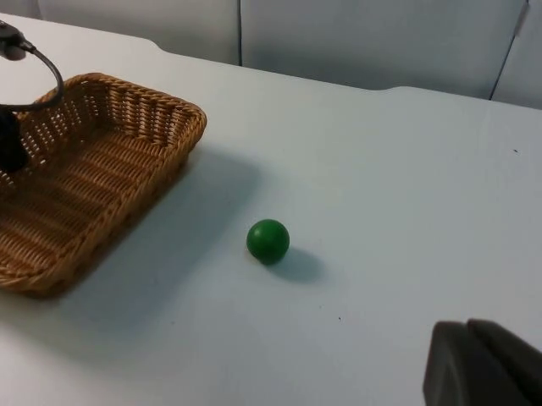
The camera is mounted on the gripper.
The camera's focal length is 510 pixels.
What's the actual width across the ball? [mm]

44

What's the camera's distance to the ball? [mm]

516

